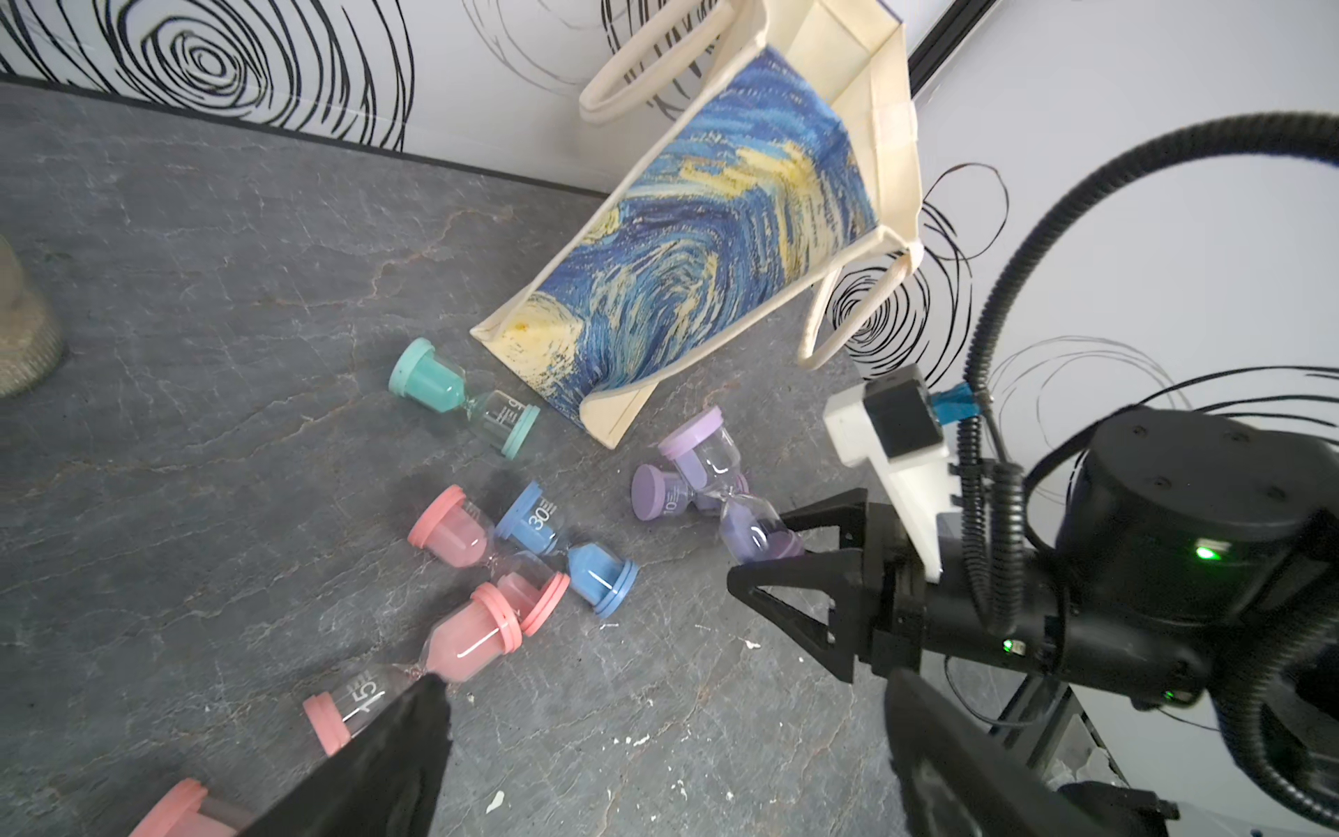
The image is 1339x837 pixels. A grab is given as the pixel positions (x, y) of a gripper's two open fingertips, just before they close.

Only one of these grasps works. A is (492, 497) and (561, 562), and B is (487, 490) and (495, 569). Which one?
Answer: A

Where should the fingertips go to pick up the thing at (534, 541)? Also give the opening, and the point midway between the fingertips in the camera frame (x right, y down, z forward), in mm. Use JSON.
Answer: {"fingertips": [[494, 504], [557, 558]], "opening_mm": 58, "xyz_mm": [-101, 74, 341]}

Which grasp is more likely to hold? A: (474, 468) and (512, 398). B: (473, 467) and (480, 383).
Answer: B

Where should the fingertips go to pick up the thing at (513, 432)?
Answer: [[469, 395], [520, 467]]

